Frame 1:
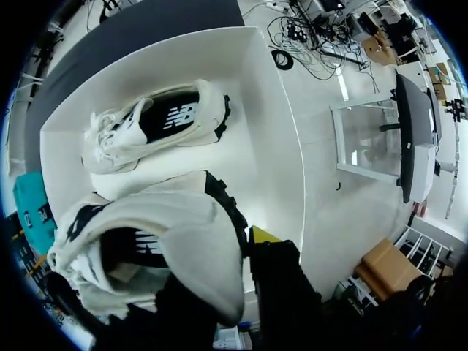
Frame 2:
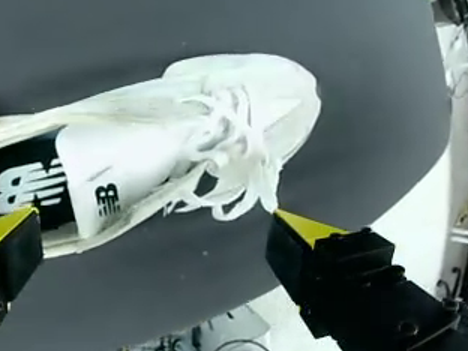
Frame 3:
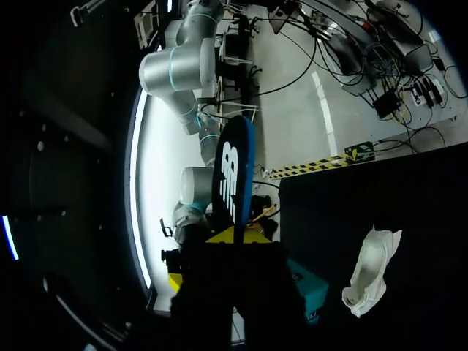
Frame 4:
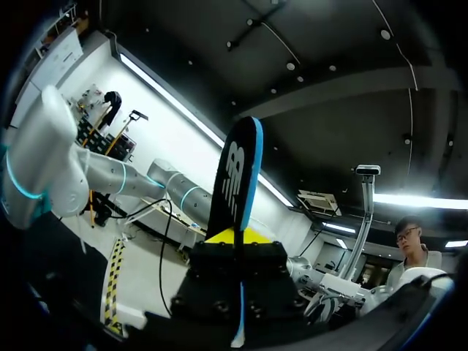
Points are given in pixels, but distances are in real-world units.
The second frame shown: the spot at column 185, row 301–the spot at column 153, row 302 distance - 3.0 centimetres.
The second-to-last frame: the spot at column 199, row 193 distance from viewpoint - 38.0 centimetres.
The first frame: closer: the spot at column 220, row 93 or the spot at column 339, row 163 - The spot at column 220, row 93.
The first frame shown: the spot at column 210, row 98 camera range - 13.7 centimetres.
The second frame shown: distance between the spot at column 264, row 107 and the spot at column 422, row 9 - 43.0 centimetres.
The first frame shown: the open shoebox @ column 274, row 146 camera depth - 17.8 centimetres.
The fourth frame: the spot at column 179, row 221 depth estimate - 256.6 centimetres.
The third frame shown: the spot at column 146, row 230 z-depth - 274.7 centimetres.
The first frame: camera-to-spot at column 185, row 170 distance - 25.8 centimetres.
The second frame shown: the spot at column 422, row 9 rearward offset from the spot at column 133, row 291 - 16.2 centimetres.
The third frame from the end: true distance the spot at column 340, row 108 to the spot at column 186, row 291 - 24.0 centimetres.
